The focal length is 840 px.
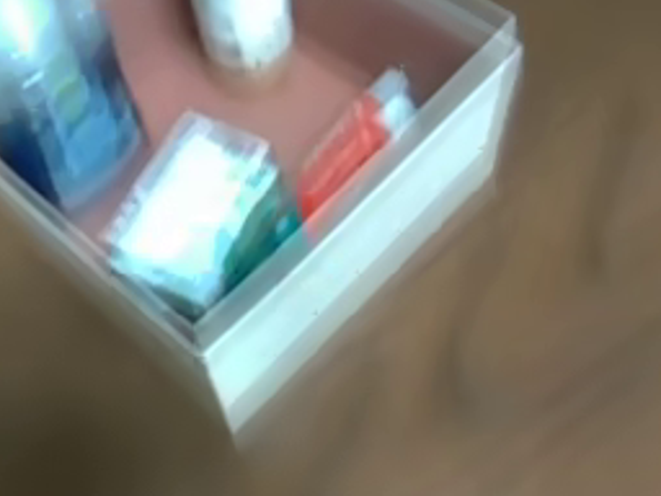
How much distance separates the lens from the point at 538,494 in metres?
0.366

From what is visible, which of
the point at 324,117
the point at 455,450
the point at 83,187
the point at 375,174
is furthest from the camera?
the point at 324,117

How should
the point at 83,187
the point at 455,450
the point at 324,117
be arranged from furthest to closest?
the point at 324,117, the point at 83,187, the point at 455,450

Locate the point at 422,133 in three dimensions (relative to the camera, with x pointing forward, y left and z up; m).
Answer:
(0.352, -0.035, 0.045)

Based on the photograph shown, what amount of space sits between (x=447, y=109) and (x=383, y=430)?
0.463 feet

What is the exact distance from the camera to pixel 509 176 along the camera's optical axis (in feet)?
1.464

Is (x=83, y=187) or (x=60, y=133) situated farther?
(x=83, y=187)

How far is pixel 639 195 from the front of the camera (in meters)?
0.439

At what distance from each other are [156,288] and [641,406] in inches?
8.74

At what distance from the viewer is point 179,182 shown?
0.424 meters

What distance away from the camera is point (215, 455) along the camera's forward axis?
376 millimetres

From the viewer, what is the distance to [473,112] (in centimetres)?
37.2

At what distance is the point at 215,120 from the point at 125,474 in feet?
0.663

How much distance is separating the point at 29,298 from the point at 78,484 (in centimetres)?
10.5

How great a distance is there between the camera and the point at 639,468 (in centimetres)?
37.2

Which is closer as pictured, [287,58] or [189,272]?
[189,272]

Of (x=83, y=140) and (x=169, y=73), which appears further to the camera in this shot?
(x=169, y=73)

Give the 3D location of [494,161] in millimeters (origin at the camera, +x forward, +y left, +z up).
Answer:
(444, -79, 42)

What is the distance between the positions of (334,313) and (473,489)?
3.85 inches

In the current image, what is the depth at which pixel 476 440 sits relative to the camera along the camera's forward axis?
37.9 centimetres

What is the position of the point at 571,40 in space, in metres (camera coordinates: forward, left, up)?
(0.488, -0.126, 0.110)

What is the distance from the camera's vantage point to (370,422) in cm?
38.3

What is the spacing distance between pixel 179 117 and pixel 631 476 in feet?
0.946
